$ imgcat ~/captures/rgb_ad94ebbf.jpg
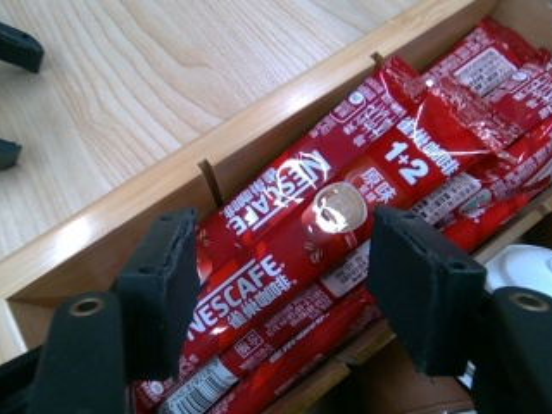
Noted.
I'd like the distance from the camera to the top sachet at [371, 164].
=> Roughly 11.7 centimetres
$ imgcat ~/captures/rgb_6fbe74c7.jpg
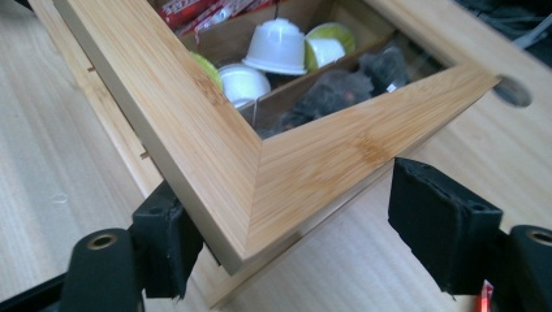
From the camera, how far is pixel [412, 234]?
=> Roughly 8.4 centimetres
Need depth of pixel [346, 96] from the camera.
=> Roughly 18.9 centimetres
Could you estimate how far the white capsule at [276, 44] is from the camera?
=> Roughly 20.3 centimetres
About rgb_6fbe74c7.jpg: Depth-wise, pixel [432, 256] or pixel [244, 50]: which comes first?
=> Pixel [432, 256]
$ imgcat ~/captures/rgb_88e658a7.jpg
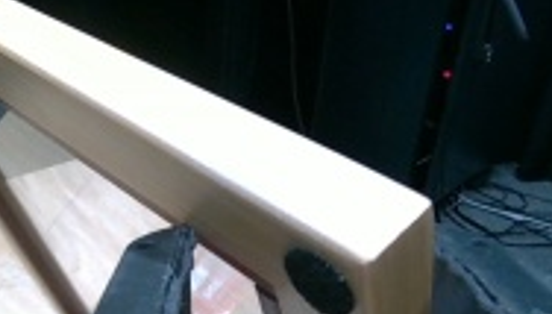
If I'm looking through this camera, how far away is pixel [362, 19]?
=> Roughly 163.6 centimetres
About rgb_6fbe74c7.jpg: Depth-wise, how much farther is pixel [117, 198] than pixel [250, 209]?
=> Roughly 13.2 centimetres
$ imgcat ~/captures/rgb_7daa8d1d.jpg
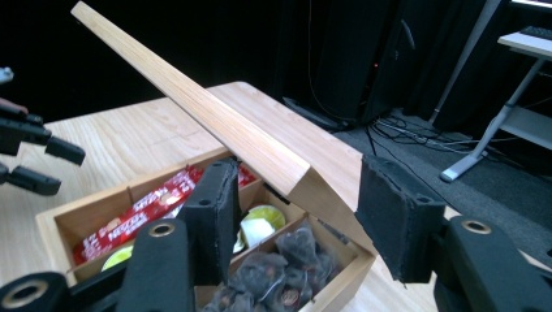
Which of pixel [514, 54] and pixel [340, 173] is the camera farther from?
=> Pixel [514, 54]
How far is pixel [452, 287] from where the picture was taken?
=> Roughly 6.3 centimetres
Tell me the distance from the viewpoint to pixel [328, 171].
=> Roughly 47.9 centimetres
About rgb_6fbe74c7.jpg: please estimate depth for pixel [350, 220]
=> Roughly 22.2 centimetres
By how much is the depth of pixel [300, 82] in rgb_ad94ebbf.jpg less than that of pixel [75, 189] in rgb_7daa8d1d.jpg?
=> 26.3 centimetres
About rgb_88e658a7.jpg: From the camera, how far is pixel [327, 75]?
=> Roughly 175.2 centimetres
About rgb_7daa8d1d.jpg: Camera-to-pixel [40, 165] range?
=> Roughly 41.7 centimetres
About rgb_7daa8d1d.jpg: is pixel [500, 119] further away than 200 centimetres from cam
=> Nope
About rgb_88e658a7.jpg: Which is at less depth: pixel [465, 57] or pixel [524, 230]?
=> Pixel [465, 57]
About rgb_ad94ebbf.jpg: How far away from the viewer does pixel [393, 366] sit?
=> Roughly 11.4 centimetres
